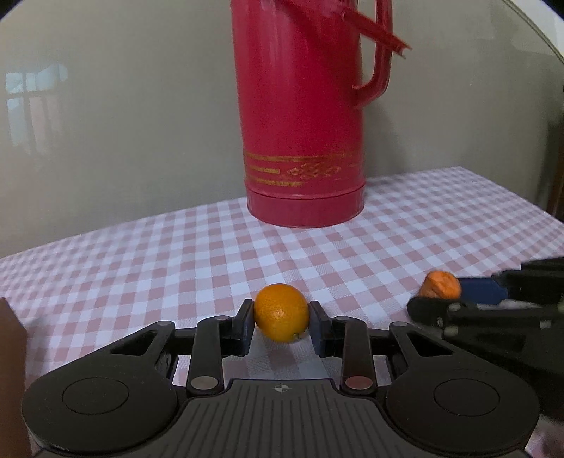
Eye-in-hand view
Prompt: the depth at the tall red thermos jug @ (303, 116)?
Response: 23.3 centimeters.

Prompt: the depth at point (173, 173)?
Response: 36.4 centimeters.

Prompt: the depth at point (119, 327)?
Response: 17.6 centimeters.

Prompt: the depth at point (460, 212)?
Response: 30.0 centimeters.

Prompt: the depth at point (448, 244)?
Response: 24.2 centimeters.

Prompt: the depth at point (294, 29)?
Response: 18.2 centimeters.

